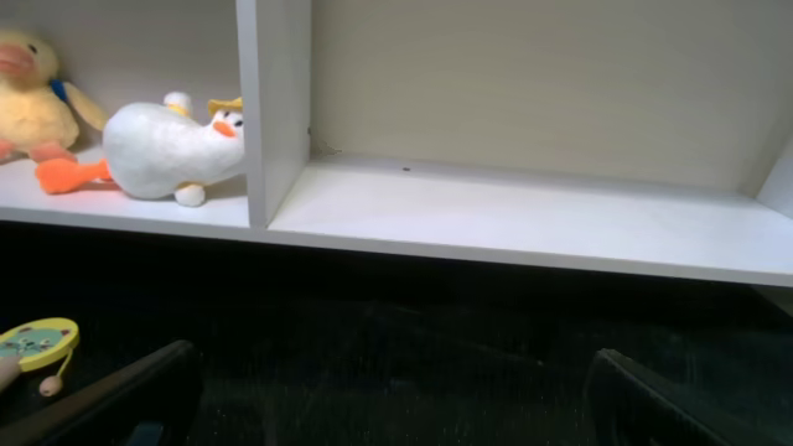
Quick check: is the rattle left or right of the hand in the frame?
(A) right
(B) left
(B)
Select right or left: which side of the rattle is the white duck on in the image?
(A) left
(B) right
(B)
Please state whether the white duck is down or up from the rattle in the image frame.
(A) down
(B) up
(B)
